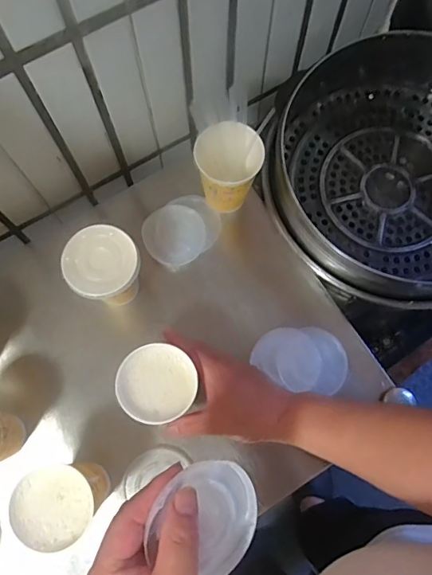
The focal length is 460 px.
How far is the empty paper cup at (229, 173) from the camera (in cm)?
55.0
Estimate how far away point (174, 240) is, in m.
0.584
